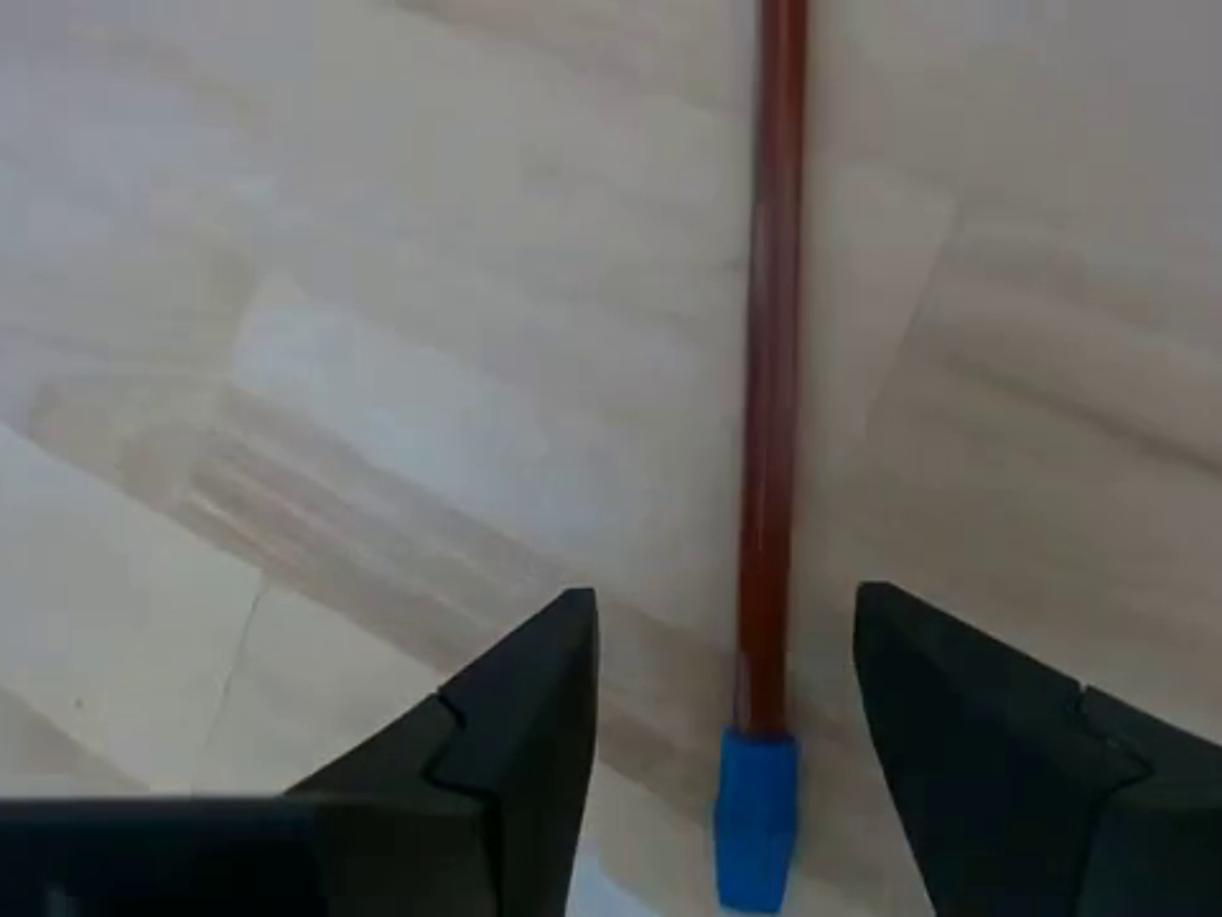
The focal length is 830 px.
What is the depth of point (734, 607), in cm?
13.0
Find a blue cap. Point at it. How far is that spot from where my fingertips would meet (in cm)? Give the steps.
Where the fingertips would meet: at (722, 611), depth ≈ 11.0 cm
Blue cap: at (752, 813), depth ≈ 11.7 cm
Ahead = object depth − fingertip depth = 11.7 − 11.0 = 0.7 cm
Right of the fingertips ≈ 0.5 cm
Down from the fingertips ≈ 3.0 cm
Distance = √(ahead² + right² + down²) = √(0.7² + 0.5² + 3.0²) = 3.1 cm
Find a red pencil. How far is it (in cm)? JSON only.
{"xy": [775, 383], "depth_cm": 12.2}
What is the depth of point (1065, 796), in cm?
6.2
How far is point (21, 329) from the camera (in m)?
0.18
